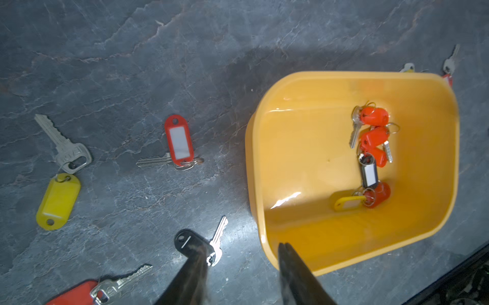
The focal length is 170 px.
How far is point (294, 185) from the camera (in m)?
0.21
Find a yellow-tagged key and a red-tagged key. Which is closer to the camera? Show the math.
Yellow-tagged key: at (65, 185), depth ~ 15.0 cm
Red-tagged key: at (177, 131), depth ~ 17.1 cm
Comparison: 15.0 < 17.1
Closer to the camera: yellow-tagged key
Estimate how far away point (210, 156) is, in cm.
18.4
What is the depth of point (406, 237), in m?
0.18
